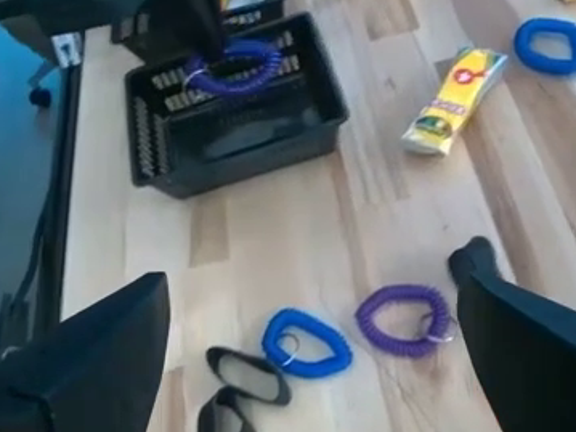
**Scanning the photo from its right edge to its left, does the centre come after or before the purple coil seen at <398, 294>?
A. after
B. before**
A.

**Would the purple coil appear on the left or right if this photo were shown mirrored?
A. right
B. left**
B.

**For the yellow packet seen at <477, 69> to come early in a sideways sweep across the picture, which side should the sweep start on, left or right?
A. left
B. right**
B.

